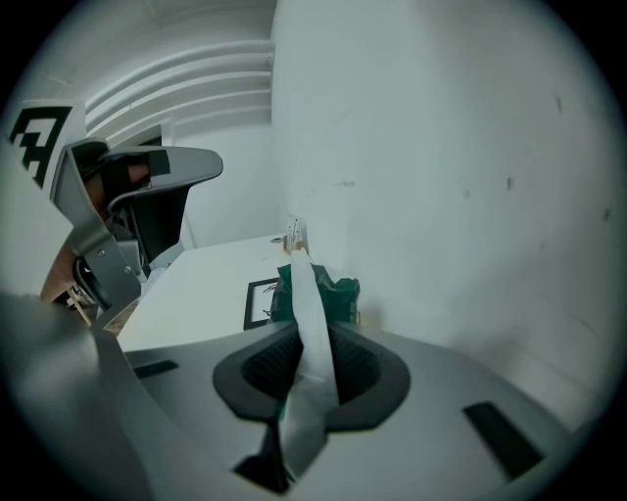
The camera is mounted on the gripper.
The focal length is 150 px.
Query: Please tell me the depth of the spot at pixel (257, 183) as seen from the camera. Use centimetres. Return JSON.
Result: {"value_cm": 112.4}
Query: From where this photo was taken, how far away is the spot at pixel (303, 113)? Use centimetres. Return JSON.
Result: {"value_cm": 31.1}
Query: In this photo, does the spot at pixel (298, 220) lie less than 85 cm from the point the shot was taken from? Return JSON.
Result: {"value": true}
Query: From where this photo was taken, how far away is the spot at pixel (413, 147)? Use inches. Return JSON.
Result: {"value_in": 3.9}
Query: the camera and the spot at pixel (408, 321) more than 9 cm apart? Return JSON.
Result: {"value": true}
